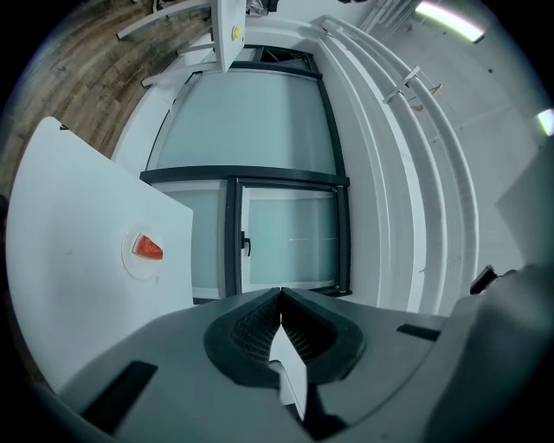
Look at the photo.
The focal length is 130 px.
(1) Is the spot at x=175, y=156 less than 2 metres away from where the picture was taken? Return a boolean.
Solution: True
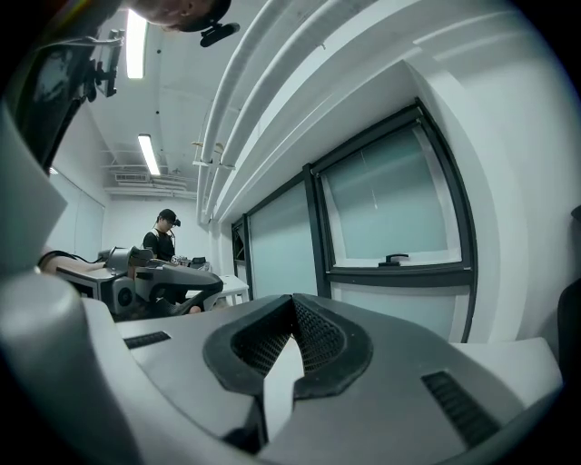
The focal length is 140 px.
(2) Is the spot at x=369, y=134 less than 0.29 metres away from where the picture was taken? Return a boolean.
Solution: False
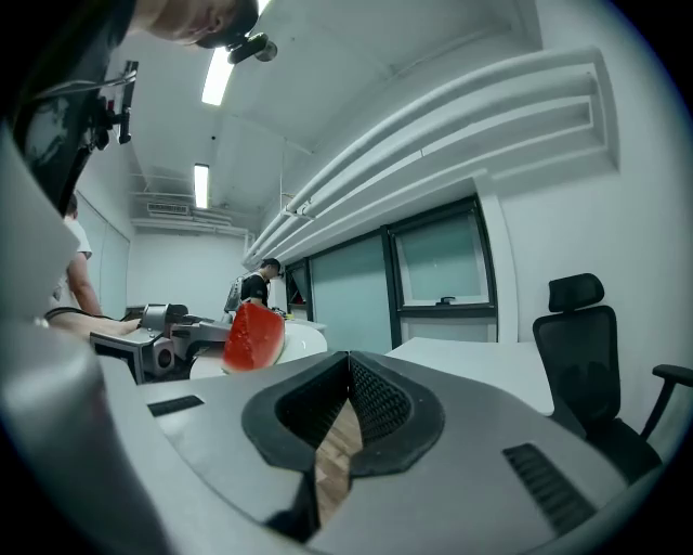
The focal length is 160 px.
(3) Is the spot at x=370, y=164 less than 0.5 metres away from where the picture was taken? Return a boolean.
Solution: False
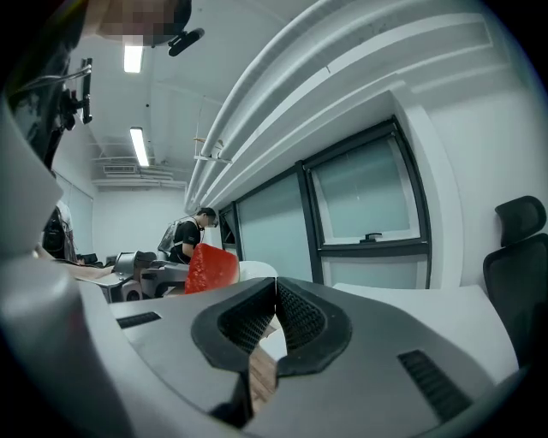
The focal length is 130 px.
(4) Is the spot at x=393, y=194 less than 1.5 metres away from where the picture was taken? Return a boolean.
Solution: True
